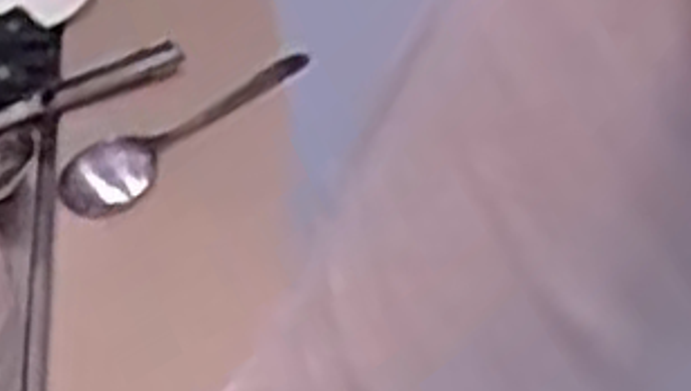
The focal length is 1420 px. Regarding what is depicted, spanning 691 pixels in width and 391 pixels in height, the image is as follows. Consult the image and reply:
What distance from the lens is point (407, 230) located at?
0.671 ft

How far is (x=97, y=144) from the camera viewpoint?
0.702 m

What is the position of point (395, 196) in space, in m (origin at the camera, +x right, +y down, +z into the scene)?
(0.007, 0.000, 0.208)

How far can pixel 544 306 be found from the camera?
18.9 cm

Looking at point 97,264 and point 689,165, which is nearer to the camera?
point 689,165

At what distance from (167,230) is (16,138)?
8.7cm

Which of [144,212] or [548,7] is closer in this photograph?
[548,7]

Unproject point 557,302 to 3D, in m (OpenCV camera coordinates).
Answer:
(0.027, 0.014, 0.188)

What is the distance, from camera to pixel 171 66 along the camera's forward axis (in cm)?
74.5

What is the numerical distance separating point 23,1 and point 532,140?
58.7 centimetres

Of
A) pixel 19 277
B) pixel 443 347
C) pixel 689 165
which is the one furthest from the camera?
pixel 19 277

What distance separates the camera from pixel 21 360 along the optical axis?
61.9cm

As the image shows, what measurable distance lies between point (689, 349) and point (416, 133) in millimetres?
49

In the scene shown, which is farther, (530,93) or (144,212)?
(144,212)

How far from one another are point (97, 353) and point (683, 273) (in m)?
0.501

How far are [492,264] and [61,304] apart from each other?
483 millimetres

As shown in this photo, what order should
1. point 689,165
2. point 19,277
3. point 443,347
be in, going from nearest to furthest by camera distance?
point 689,165 < point 443,347 < point 19,277

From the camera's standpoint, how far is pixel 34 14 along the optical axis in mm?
734

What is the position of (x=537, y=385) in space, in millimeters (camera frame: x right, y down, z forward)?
(26, 25, 193)

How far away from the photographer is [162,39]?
2.454 feet

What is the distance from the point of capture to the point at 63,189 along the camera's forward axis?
680 mm

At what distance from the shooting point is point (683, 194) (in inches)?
6.91
